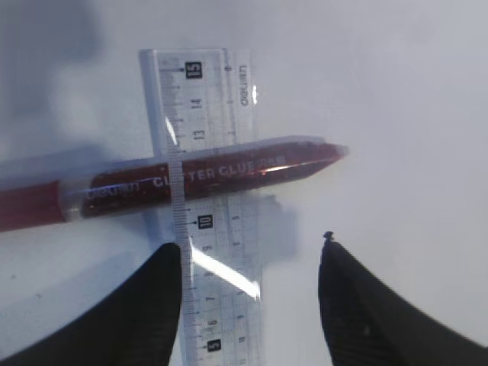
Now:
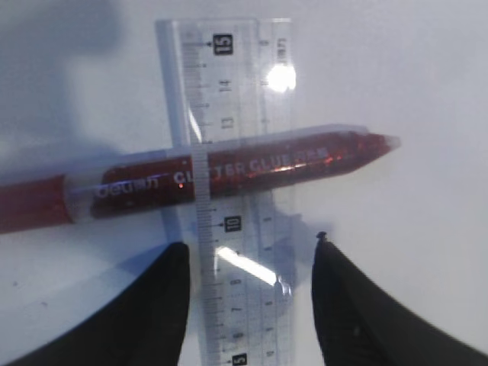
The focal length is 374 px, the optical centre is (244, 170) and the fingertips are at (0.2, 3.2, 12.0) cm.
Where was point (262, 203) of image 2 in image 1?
[231, 204]
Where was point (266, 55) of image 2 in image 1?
[230, 78]
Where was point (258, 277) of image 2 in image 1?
[229, 269]
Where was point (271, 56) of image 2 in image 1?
[235, 79]
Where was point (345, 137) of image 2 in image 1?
[302, 146]
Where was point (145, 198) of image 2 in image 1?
[128, 200]
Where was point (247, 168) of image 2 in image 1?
[216, 173]
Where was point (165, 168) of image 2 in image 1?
[146, 174]
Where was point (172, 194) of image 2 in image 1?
[152, 195]
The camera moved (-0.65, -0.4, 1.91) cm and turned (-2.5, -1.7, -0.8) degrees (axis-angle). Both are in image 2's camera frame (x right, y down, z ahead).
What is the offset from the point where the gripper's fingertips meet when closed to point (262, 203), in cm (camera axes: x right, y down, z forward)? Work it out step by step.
Match in image 1: (231, 204)
Lens distortion: small
Corrected for the turn = (231, 204) rotated by (2.5, 1.7, 0.8) degrees = (242, 187)
Shift in x = 242 - 262 = -20 px
Pixels from centre = 242 - 244 = -2 px
Depth = (focal length * move right - pixels from centre * move ahead) / shift = (374 * (-0.65) - (-2) * 1.91) / (-20) = (-243.1 - (-3.82)) / (-20) = -239.28 / (-20) = 12.0 cm
Right of the camera = (x - centre x) * depth / focal length = (262 - 244) * 12.0 / 374 = 0.6 cm
Down from the camera = (y - centre y) * depth / focal length = (203 - 170) * 12.0 / 374 = 1.1 cm
Offset = (right, down, depth) - fingertips = (0.6, 1.1, 12.0) - (0.2, 3.2, 12.0) = (0.4, -2.1, 0.0) cm
If I closed now, would that point be between the fingertips? no
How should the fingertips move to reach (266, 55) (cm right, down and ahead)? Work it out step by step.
Match in image 1: (230, 78)
Lens distortion: small
Corrected for the turn = (230, 78) rotated by (2.5, 1.7, 0.8) degrees = (242, 60)
Shift in x = 242 - 266 = -24 px
Pixels from centre = 242 - 244 = -2 px
Depth = (focal length * move right - pixels from centre * move ahead) / shift = (374 * (-0.65) - (-2) * 1.91) / (-24) = (-243.1 - (-3.82)) / (-24) = -239.28 / (-24) = 10.0 cm
Right of the camera = (x - centre x) * depth / focal length = (266 - 244) * 10.0 / 374 = 0.6 cm
Down from the camera = (y - centre y) * depth / focal length = (55 - 170) * 10.0 / 374 = -3.1 cm
Offset = (right, down, depth) - fingertips = (0.6, -3.1, 10.0) - (0.2, 3.2, 12.0) = (0.4, -6.3, -2.0) cm
If I closed now, would that point be between the fingertips? no
